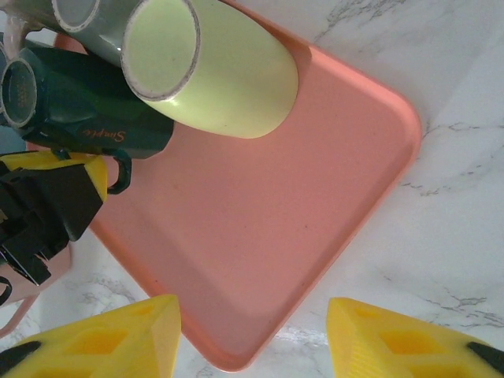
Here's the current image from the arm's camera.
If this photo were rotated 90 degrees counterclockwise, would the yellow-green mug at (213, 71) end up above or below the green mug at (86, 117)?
above

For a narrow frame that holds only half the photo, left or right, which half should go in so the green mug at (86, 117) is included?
left

